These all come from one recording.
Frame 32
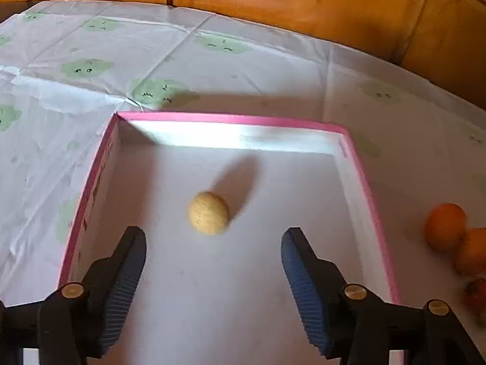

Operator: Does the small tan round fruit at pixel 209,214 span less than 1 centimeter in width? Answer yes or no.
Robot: No
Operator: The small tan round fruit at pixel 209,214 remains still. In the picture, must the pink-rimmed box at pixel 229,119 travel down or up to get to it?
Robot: down
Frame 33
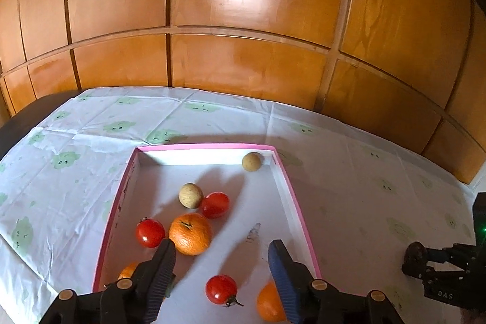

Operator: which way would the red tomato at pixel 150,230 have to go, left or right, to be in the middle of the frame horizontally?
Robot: right
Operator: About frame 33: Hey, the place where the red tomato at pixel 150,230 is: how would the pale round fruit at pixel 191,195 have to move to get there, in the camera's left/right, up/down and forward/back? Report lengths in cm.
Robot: 3.5 left, 3.2 down, 3.2 back
